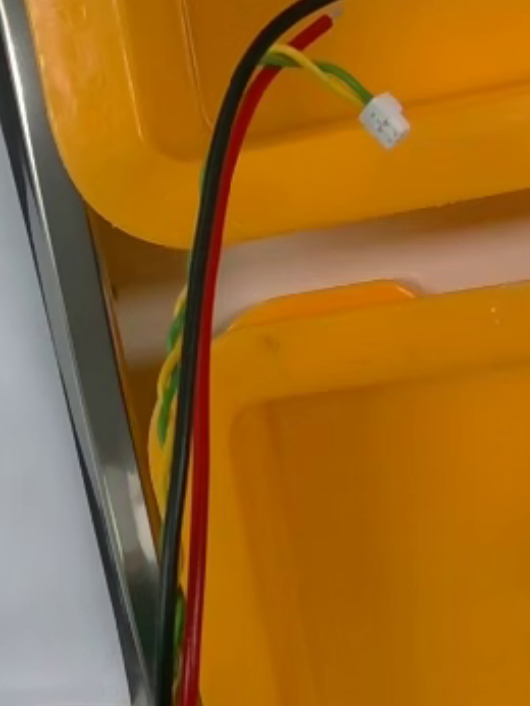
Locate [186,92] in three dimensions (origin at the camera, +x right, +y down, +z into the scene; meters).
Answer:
(-0.018, -0.059, 0.191)

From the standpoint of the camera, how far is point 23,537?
235mm

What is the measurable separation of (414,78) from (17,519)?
16.1 centimetres

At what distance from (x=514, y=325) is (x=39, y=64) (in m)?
0.096

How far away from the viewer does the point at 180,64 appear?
189 millimetres

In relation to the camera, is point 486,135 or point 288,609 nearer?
point 486,135

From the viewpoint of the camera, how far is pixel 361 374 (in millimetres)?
154

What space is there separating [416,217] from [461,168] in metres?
0.068

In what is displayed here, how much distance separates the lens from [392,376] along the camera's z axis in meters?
0.154

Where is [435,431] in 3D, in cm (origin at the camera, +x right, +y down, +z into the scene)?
(4.6, 2.2, 22.6)

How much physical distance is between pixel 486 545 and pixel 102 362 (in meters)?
0.122

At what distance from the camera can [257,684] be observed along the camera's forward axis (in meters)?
0.169

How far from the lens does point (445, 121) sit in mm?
143

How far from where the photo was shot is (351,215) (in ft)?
0.482

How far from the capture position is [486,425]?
0.225m

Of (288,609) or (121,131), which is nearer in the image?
(121,131)

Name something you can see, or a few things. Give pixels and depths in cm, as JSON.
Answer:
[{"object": "tray", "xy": [96, 417], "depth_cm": 19.9}]

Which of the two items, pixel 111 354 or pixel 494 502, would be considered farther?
pixel 494 502
